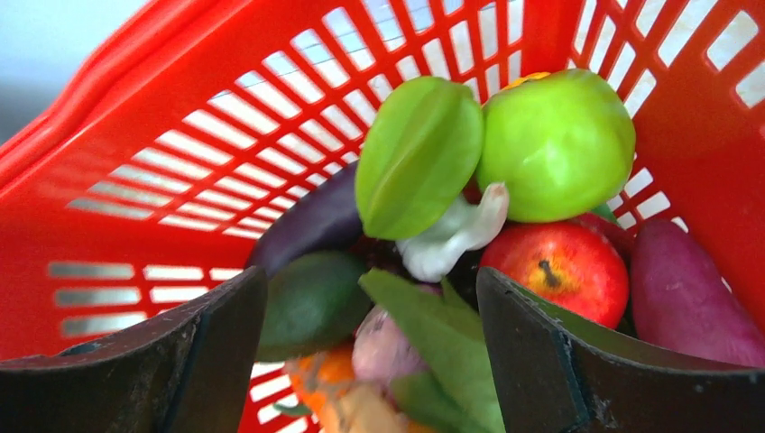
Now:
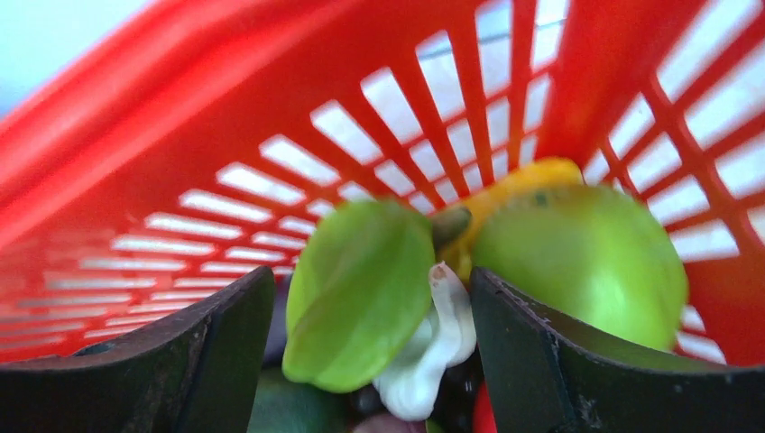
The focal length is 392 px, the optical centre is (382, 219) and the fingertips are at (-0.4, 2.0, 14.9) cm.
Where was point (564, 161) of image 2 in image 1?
[544, 73]
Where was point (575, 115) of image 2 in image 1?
[547, 30]
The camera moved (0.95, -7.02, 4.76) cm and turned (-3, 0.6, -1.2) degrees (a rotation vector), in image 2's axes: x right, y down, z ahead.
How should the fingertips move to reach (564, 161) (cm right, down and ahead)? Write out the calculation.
In image 1: (544, 73)
Lens distortion: small
With the camera's turn undone = (544, 73) rotated by (3, -0.6, 1.2) degrees = (546, 53)
Disparity in y = 53 - 161 = -108 px
Pixels from centre = 53 - 219 = -166 px
Depth = (focal length * move down - pixels from centre * move ahead) / disparity = (392 * (-7.02) - (-166) * 4.76) / (-108) = (-2751.84 - (-790.16)) / (-108) = -1961.68 / (-108) = 18.2 cm
Right of the camera = (x - centre x) * depth / focal length = (564 - 382) * 18.2 / 392 = 8.5 cm
Down from the camera = (y - centre y) * depth / focal length = (161 - 219) * 18.2 / 392 = -2.7 cm
From the fingertips = (right, down, depth) - fingertips = (8.5, -2.7, 18.2) - (-0.4, 2.0, 14.9) = (8.9, -4.7, 3.3) cm
Between the fingers? no
